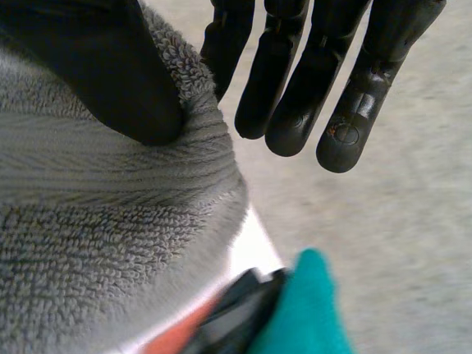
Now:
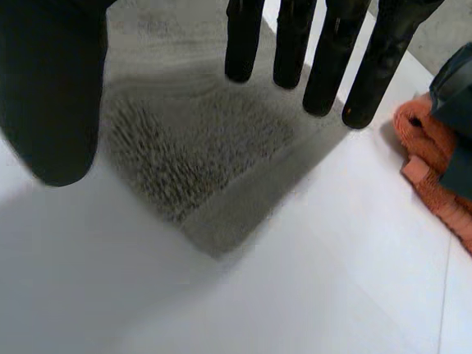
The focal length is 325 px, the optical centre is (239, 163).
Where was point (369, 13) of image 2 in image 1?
[231, 173]
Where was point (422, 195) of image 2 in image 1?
out of view
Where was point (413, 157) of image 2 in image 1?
out of view
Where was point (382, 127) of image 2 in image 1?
[150, 342]
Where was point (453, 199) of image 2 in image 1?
out of view
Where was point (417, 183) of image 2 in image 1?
out of view
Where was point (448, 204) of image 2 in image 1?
out of view
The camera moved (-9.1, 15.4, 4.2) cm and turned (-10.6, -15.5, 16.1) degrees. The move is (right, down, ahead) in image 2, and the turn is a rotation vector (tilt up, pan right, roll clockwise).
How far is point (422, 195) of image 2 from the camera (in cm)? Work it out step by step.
Match in image 1: out of view, so can't triangulate
Estimated depth ~ 26.4 cm
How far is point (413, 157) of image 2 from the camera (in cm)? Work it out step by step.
Match in image 1: out of view, so can't triangulate
Estimated depth ~ 27.0 cm
